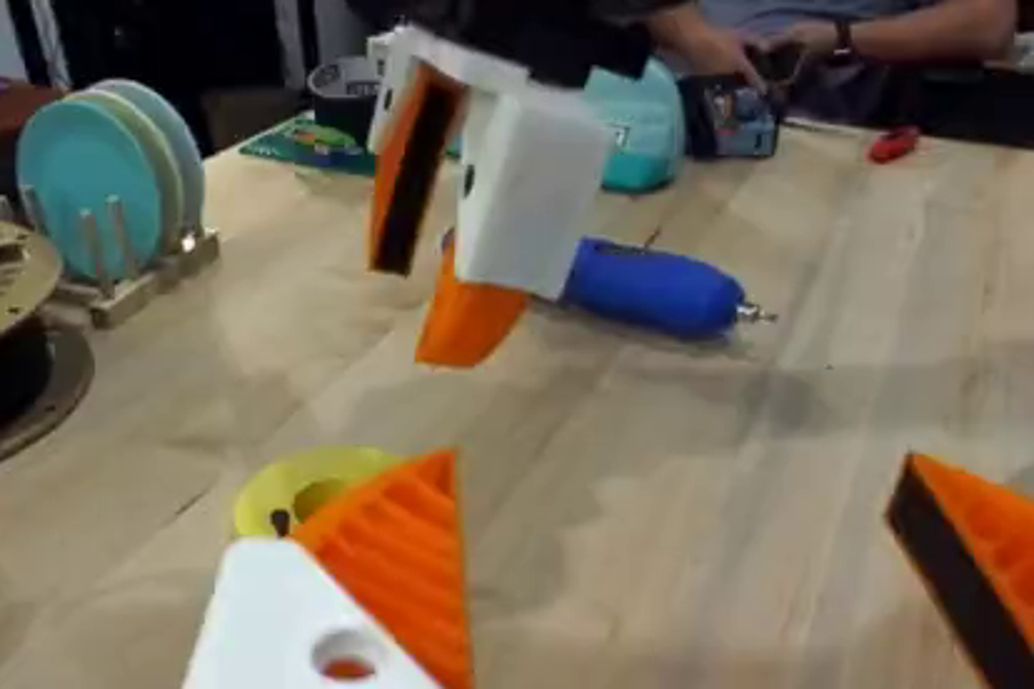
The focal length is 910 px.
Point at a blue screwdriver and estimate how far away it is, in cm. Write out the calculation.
Location: (650, 288)
Edges: (661, 331), (682, 256)
Size in pixels = √((682 - 661)² + (331 - 256)²) = 78 px
Actual size ≈ 4.6 cm
Depth = focal length · actual size / size in pixels = 910 · 4.6 / 78 = 53.7 cm
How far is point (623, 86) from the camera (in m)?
0.746
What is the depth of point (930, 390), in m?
0.516
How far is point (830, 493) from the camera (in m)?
0.445
